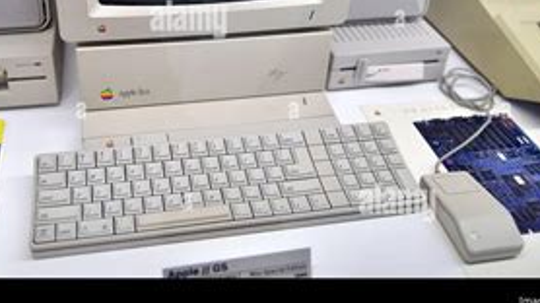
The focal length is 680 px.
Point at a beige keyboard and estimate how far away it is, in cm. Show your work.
Pixel: (218, 183)
Endpoints: (35, 202), (405, 168)
Apparent size = sqrt((405 - 35)**2 + (202 - 168)**2) = 372 px
Real size ~ 34.4 cm
Distance from the camera = focal length * real size / apparent size = 680 * 34.4 / 372 = 62.9 cm
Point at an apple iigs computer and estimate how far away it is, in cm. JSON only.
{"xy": [206, 8], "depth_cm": 68.3}
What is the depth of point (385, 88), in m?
0.802
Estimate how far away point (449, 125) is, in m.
0.731
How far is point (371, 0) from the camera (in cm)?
80.3
